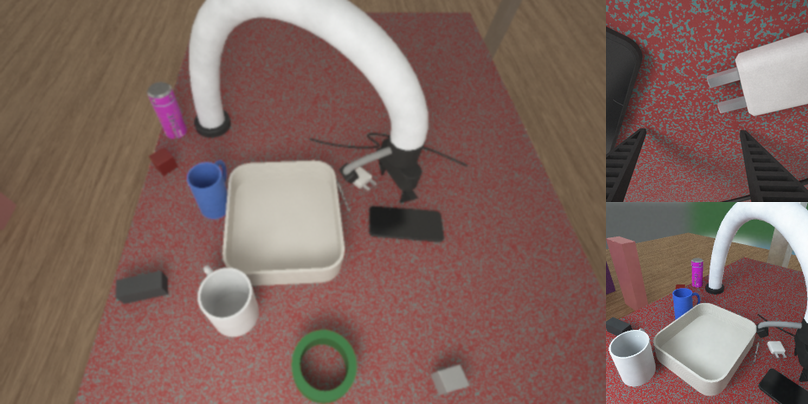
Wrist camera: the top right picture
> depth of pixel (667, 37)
about 8.7 cm
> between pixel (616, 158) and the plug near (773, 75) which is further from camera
pixel (616, 158)
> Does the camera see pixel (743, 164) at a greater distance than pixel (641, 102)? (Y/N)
Y
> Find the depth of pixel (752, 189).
about 9.6 cm
